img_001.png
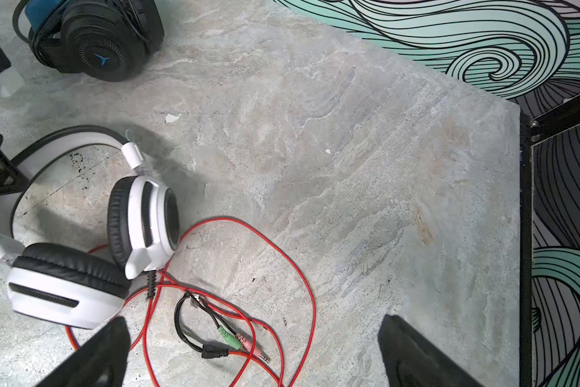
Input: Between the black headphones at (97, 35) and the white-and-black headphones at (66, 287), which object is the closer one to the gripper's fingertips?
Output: The white-and-black headphones.
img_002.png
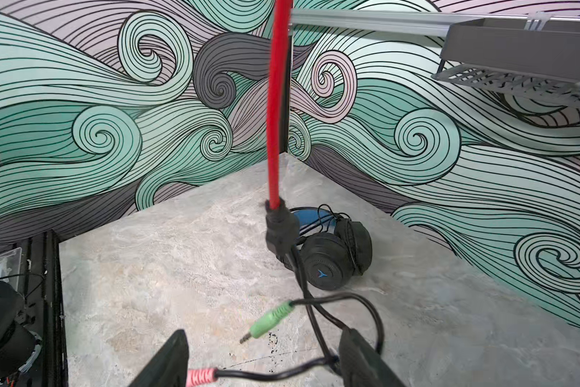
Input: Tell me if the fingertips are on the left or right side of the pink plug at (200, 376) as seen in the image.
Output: Right.
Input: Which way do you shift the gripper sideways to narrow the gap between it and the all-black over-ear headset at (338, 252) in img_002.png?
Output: Right.
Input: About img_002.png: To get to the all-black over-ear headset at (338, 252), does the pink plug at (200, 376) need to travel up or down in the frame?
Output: Up.
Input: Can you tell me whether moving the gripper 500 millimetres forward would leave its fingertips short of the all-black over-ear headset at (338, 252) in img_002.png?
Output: No.
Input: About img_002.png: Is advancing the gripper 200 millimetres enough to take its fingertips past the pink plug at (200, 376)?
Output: Yes.
